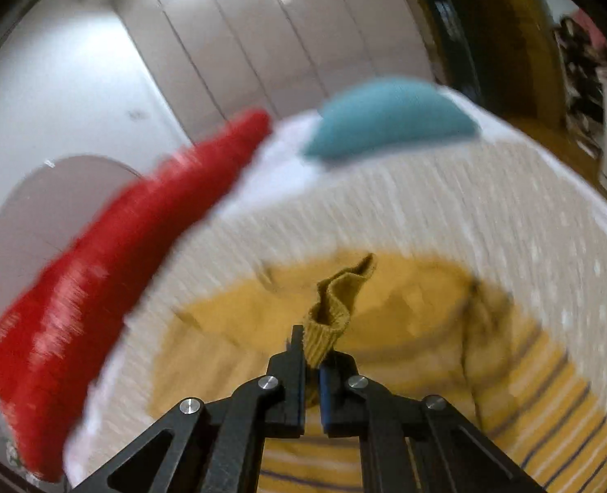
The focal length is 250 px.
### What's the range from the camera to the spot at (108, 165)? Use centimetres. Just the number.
123.2

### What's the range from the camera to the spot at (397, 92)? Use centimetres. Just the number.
52.4

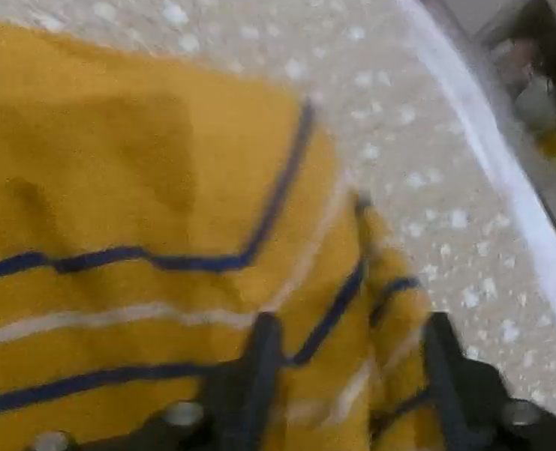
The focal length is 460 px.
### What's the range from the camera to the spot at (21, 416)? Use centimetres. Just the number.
12.8

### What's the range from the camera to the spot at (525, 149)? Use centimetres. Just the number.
141.5

